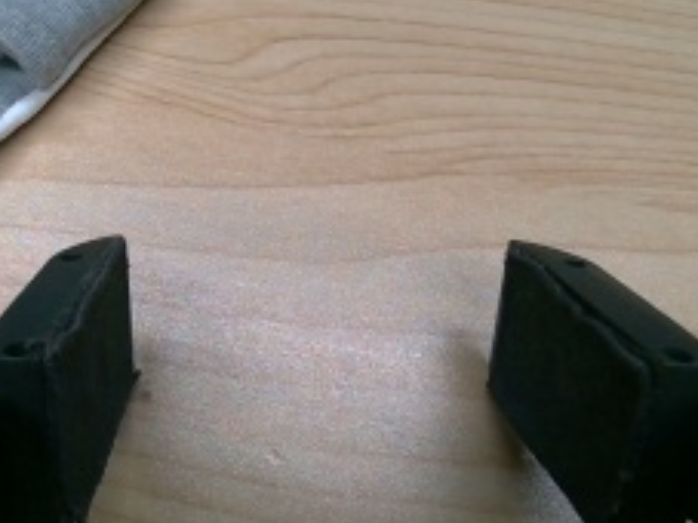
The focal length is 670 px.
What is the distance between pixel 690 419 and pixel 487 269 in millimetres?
54

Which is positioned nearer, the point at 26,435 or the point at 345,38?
the point at 26,435

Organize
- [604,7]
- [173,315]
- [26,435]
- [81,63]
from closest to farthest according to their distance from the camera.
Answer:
[26,435], [173,315], [81,63], [604,7]

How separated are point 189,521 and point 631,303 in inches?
2.53

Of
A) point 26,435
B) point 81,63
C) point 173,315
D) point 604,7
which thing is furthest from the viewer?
point 604,7

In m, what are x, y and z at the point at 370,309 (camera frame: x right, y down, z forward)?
(0.003, 0.008, 0.113)

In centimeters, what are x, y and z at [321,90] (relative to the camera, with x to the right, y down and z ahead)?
(-0.6, -3.5, 13.7)

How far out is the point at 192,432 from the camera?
99 millimetres

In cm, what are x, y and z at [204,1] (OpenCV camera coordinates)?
(-3.2, -5.8, 14.6)

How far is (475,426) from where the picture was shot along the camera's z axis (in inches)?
4.15

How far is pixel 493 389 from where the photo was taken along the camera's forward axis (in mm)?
107

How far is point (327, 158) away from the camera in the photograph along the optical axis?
0.421 ft

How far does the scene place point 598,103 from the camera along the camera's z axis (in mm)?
143

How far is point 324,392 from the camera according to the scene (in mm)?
105

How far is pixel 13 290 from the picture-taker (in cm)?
10.6

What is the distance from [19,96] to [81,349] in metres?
0.074

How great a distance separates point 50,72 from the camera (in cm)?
12.3

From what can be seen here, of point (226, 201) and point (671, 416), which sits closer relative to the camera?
point (671, 416)

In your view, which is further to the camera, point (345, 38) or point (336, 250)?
point (345, 38)

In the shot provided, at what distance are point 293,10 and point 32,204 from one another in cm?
7.2

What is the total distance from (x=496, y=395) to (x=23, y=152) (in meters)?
0.095

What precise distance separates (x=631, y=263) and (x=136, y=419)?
0.088 m

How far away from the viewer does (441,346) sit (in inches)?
4.39
